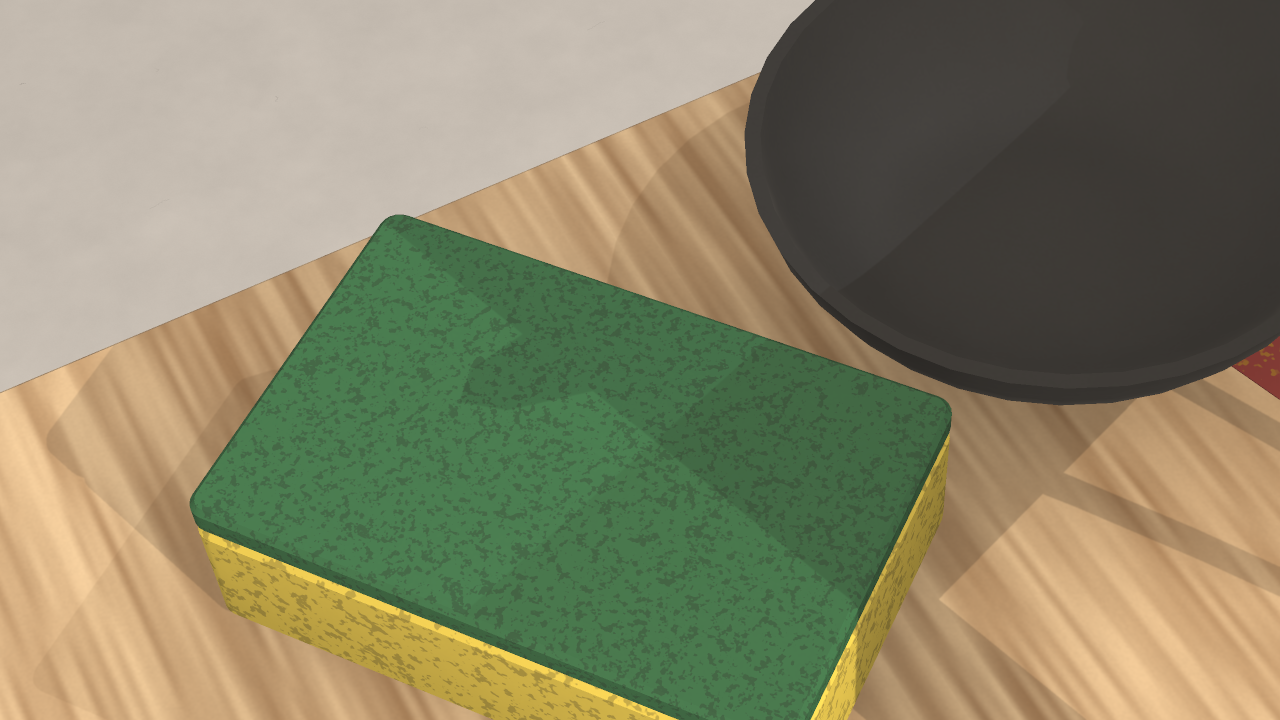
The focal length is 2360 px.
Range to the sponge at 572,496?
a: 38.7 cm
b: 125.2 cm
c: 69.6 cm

a

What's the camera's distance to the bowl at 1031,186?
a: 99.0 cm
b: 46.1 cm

b

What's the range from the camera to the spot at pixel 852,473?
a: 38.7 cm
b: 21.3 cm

a

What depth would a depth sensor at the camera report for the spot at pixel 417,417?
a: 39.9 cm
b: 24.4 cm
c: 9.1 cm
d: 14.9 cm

a

